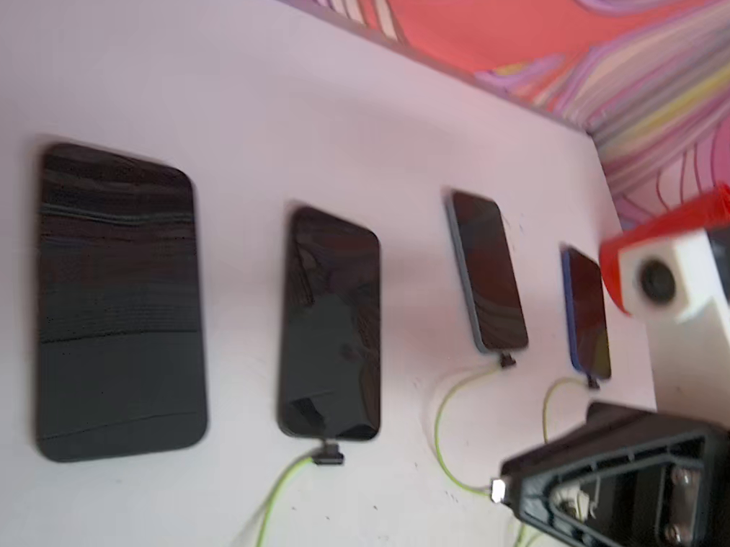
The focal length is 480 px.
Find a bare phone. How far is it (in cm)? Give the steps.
Pixel: (121, 302)
Edge pixels: (121, 154), (121, 456)
Size in the image = 456 - 154 = 302 px
Physical size ≈ 14.9 cm
Distance = focal length * physical size / size in the image = 480 * 14.9 / 302 = 23.7 cm
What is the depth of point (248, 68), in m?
0.342
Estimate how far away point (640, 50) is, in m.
0.634
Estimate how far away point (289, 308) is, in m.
0.303
